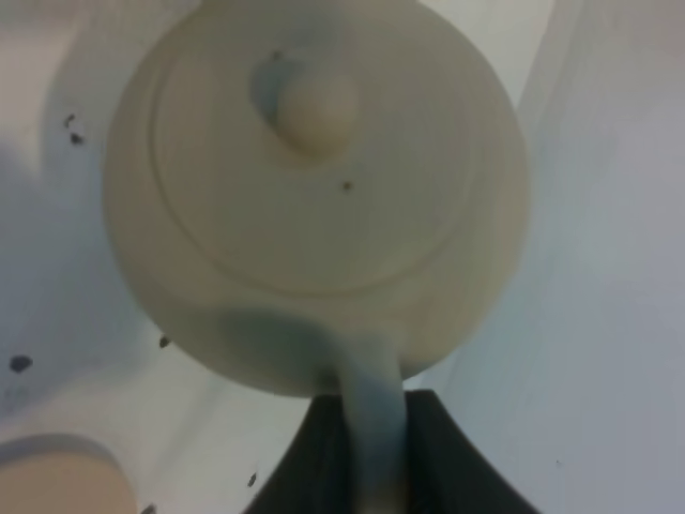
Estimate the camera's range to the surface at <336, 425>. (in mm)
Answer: 102
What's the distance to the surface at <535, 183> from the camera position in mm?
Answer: 465
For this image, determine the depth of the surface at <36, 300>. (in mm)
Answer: 204
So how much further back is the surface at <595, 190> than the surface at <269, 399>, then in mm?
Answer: 131
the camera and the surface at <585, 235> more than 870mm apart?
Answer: no
